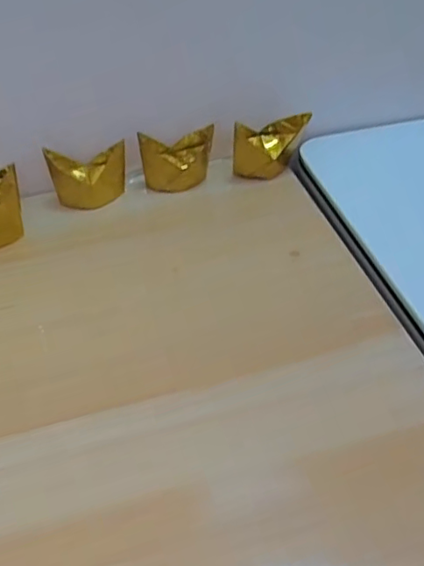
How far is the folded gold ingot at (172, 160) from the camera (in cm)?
43.3
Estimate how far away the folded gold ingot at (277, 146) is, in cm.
43.2
